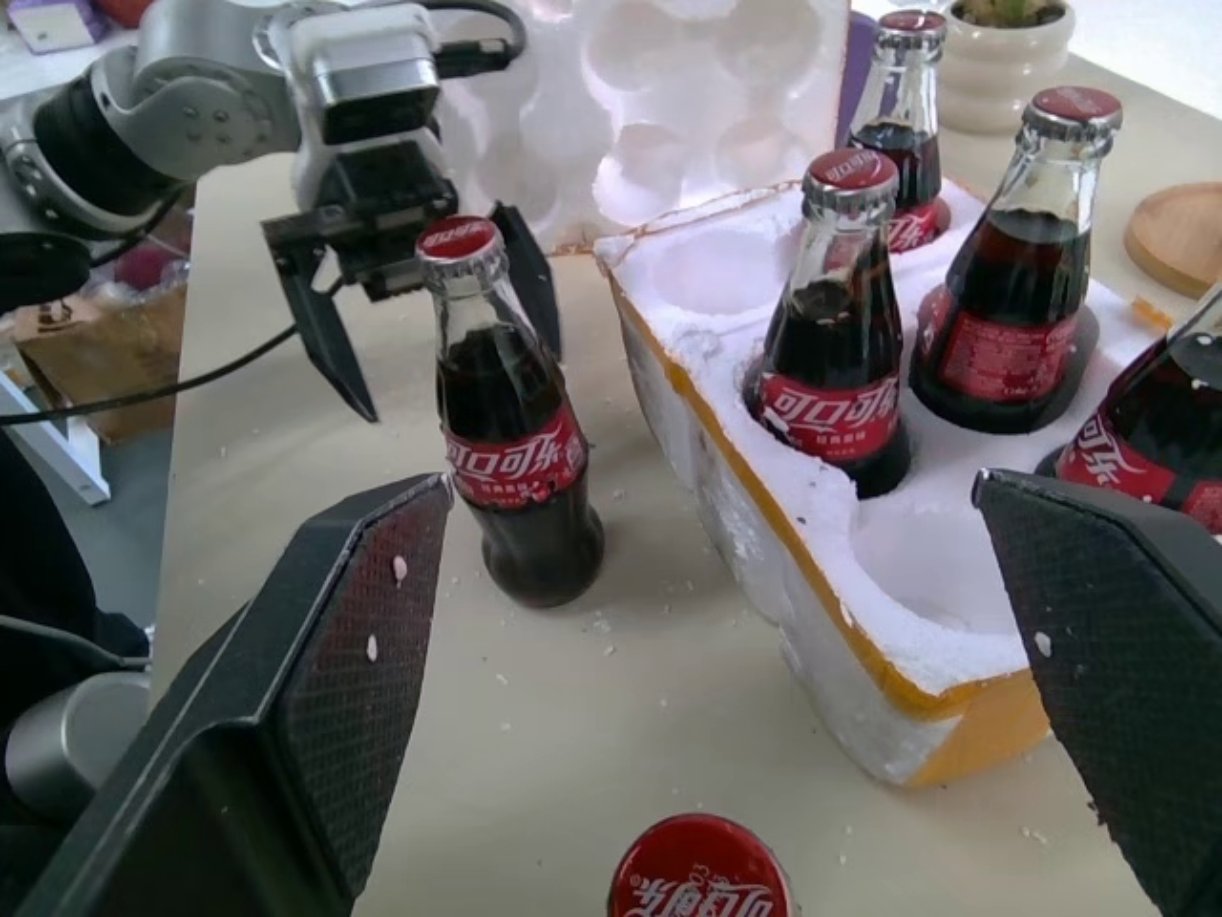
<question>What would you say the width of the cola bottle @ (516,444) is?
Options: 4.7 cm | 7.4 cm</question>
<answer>4.7 cm</answer>
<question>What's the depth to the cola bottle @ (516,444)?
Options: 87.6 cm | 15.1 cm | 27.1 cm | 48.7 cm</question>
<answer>27.1 cm</answer>
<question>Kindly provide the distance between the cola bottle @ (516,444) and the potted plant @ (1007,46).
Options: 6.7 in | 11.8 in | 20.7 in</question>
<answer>20.7 in</answer>
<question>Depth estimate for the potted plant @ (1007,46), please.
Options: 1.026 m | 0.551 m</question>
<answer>0.551 m</answer>
